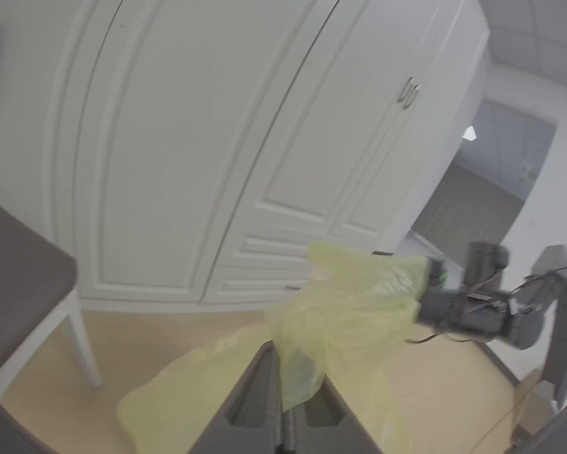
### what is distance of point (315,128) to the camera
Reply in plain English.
Roughly 54.8 centimeters.

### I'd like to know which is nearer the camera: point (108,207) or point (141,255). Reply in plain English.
I'd say point (108,207).

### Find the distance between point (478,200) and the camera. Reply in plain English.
The camera is 447.4 centimeters from point (478,200).

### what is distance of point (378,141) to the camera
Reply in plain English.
Roughly 67.6 centimeters.

